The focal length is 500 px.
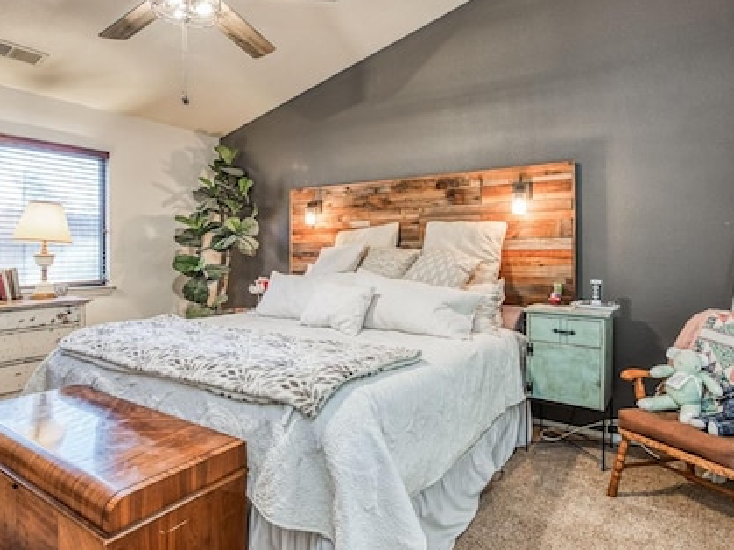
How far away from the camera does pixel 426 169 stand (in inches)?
153

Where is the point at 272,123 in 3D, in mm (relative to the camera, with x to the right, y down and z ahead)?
(-911, -1441, 4726)

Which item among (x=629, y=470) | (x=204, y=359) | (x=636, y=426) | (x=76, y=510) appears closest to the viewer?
(x=76, y=510)

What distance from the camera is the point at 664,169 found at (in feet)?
9.98

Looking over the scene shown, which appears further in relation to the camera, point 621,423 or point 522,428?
point 522,428

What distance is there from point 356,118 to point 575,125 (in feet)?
5.67

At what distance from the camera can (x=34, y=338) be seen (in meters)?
3.27

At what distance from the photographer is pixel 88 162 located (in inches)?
163

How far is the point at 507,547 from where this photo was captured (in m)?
2.01

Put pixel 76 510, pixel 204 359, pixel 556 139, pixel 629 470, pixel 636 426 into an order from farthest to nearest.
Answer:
pixel 556 139 > pixel 629 470 > pixel 636 426 > pixel 204 359 > pixel 76 510

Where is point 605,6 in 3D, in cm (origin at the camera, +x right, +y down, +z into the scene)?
(146, -166, 319)

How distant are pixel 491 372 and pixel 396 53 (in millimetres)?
2698

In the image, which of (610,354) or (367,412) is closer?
(367,412)

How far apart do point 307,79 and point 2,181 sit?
2.50 m

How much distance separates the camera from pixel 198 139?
16.2 feet

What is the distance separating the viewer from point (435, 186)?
3.78 metres

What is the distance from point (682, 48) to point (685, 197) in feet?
2.79

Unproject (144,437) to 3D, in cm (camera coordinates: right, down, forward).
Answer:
(-73, 53, 161)

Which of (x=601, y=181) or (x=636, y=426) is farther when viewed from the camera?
(x=601, y=181)

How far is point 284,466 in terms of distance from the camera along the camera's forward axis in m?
1.53

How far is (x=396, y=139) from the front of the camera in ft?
13.2

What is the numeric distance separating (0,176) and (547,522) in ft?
13.6

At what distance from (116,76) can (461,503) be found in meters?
3.66
